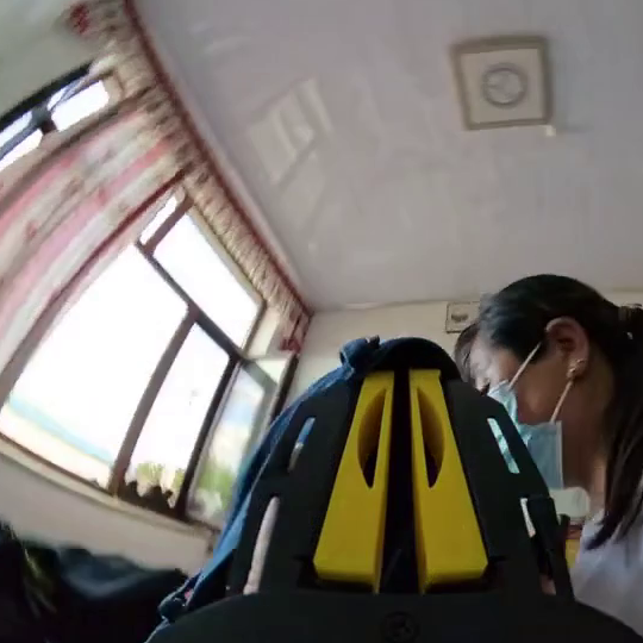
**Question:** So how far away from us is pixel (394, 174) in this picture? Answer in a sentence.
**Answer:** Pixel (394, 174) appears at a camera distance of 2.84 m.

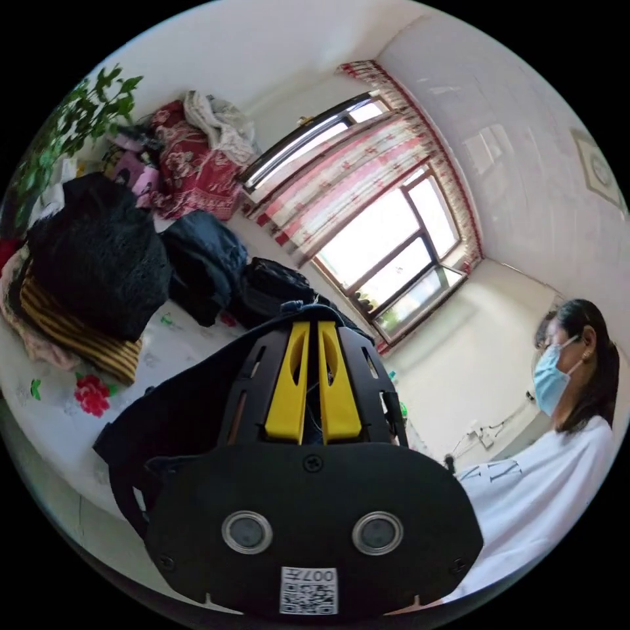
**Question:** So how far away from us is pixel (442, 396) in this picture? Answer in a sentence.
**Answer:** Pixel (442, 396) appears at a camera distance of 2.46 m.

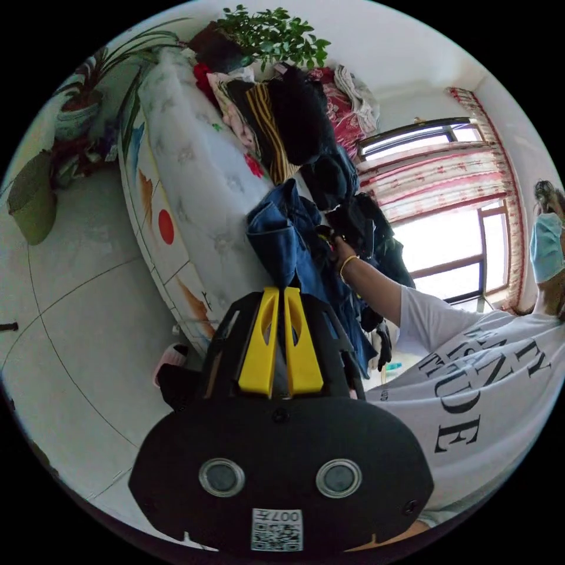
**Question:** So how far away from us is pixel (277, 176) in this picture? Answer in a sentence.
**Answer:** Pixel (277, 176) appears at a camera distance of 0.56 m.

